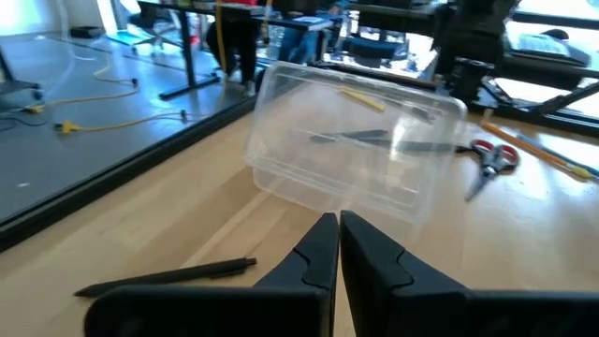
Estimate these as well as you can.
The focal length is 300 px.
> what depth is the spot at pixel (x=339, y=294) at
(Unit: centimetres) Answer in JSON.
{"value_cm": 25.6}
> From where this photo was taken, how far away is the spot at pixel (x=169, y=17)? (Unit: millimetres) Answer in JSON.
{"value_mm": 3297}
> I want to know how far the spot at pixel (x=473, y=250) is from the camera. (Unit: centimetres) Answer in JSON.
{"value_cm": 31.2}
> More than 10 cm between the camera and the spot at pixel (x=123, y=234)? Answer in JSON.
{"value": true}
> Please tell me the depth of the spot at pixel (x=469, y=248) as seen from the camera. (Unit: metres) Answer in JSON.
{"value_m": 0.313}
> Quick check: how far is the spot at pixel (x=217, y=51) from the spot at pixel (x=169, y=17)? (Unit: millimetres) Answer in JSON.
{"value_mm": 1319}
